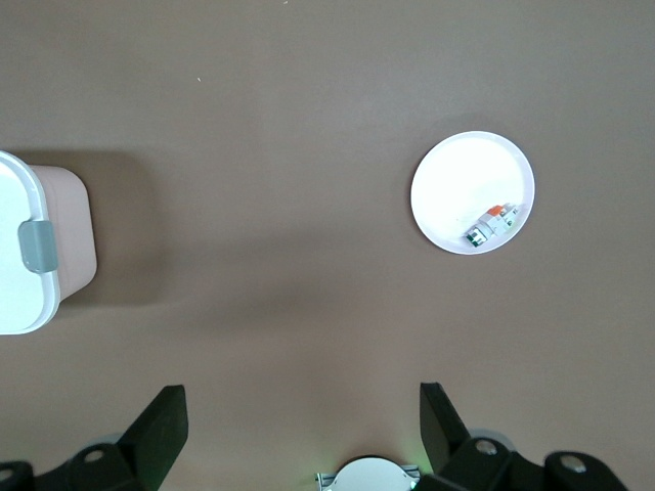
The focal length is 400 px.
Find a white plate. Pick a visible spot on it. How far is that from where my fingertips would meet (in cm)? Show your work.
Where the fingertips would meet: at (303, 391), depth ≈ 16.4 cm
White plate: at (476, 171), depth ≈ 60.0 cm
Ahead = object depth − fingertip depth = 60.0 − 16.4 = 43.6 cm
Right of the fingertips ≈ 23.4 cm
Down from the fingertips ≈ -17.5 cm
Total distance = √(ahead² + right² + down²) = √(43.6² + 23.4² + (-17.5)²) = 52.5 cm
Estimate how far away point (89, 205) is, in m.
0.631
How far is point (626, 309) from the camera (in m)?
0.641
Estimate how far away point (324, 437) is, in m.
0.706
